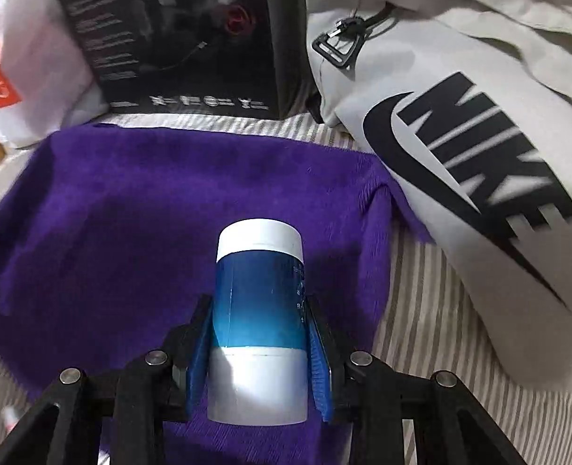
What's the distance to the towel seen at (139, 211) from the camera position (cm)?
19.8 cm
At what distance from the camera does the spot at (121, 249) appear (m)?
0.182 m
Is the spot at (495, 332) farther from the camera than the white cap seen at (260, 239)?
yes
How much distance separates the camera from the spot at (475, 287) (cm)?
13.1 cm
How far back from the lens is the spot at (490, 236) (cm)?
10.7 cm
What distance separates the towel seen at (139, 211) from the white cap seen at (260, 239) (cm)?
14.0 cm
